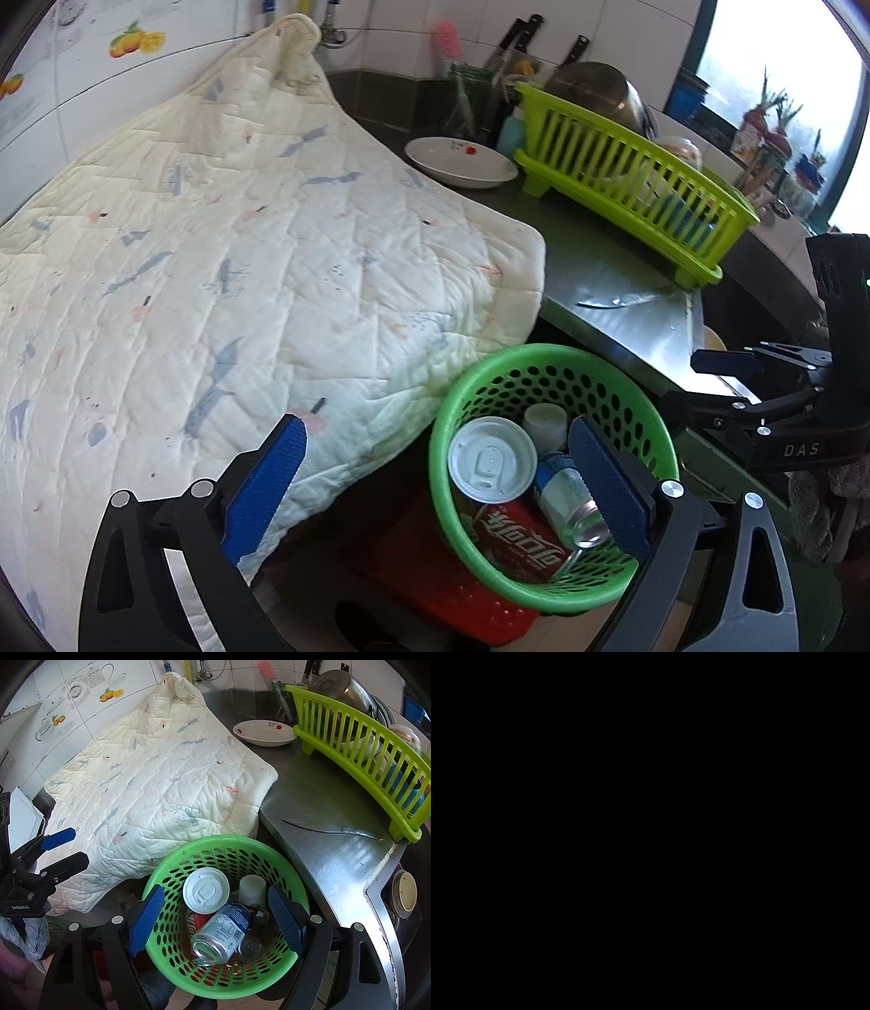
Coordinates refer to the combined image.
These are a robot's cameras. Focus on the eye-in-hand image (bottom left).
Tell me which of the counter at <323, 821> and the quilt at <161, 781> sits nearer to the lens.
The counter.
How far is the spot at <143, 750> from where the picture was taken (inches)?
18.6 in.
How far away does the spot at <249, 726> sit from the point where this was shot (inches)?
16.4 in.
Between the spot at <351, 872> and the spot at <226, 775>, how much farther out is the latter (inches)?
4.8 in.
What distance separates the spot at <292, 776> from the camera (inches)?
11.8 in.
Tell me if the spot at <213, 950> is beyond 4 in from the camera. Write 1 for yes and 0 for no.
1
